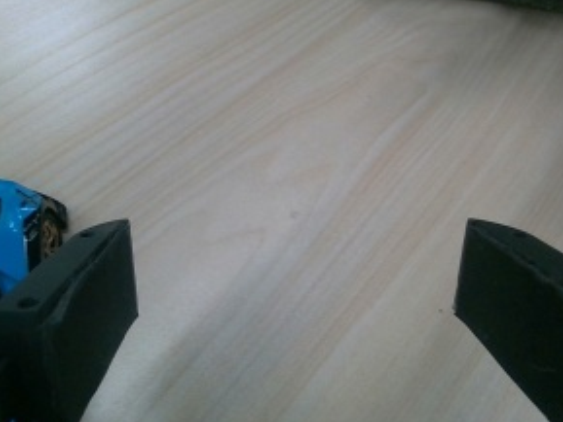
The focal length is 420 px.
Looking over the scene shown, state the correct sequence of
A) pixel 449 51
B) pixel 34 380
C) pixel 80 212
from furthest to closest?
pixel 449 51 > pixel 80 212 > pixel 34 380

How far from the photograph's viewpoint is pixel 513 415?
5.63 inches

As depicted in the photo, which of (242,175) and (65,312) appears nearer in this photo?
(65,312)

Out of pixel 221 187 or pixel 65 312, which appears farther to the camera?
pixel 221 187

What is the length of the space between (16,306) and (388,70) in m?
0.200

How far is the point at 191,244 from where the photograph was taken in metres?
0.157

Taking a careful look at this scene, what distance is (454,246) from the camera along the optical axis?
171 mm

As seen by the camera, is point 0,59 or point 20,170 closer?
point 20,170

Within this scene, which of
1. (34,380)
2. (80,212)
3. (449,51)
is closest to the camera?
(34,380)

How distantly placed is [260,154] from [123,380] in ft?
0.332

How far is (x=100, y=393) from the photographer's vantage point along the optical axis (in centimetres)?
12.9

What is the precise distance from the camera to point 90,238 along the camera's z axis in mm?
83

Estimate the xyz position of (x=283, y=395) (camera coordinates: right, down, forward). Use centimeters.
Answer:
(0.0, 6.0, 13.6)

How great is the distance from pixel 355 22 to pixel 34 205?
18.5 centimetres

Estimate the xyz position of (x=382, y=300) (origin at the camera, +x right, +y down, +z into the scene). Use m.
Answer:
(0.037, 0.033, 0.156)

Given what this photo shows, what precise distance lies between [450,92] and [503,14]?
0.079 meters

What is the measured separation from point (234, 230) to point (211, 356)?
0.047 meters

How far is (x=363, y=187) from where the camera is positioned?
17.9 centimetres

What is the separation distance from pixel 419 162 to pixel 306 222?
0.061 m

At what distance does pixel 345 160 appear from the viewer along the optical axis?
0.185 m

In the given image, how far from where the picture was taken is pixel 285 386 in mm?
138

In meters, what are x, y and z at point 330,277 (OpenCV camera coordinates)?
(0.018, 0.025, 0.158)

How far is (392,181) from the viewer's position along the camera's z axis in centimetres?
18.3
